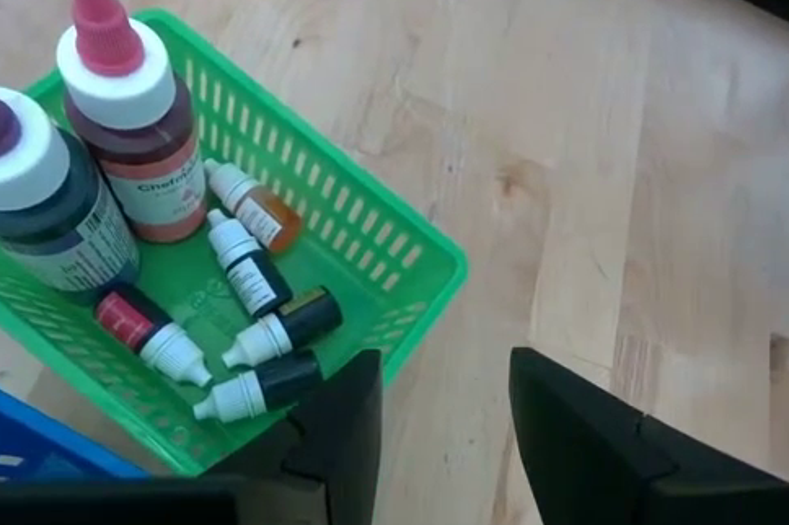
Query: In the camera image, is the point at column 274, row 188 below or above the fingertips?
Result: In the camera image, the point at column 274, row 188 is above the fingertips.
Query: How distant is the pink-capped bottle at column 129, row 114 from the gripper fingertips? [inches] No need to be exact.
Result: 4 inches.
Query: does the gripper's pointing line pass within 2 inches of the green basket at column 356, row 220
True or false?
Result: true
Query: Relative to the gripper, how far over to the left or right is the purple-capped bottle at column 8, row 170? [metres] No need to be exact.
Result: About 0.10 metres to the left.
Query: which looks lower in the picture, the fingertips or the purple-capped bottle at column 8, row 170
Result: In the picture, the fingertips appear lower than the purple-capped bottle at column 8, row 170.
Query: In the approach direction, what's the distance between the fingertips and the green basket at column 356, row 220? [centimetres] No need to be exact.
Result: Close to 10 centimetres.
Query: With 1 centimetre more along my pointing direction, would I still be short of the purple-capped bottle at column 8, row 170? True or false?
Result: true
